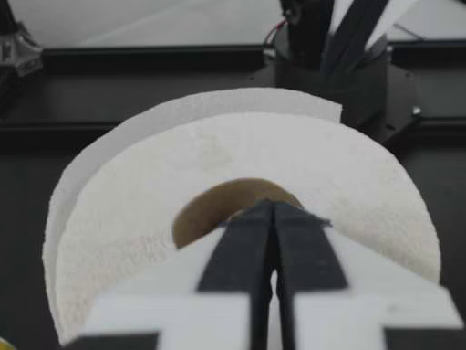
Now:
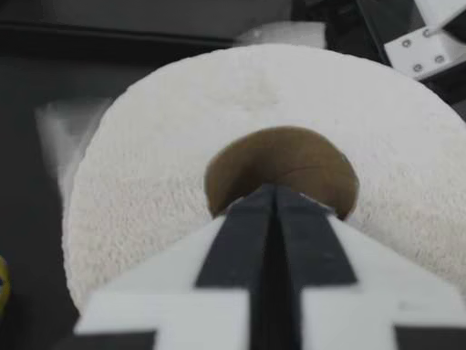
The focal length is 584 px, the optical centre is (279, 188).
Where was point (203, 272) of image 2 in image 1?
on the gripper
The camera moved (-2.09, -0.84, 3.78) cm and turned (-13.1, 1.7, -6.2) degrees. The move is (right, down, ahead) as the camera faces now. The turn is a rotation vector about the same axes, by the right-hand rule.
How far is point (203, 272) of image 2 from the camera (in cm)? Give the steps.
Match in image 1: it moves with the camera, so can't triangulate
Depth by eye ~ 7.7 cm
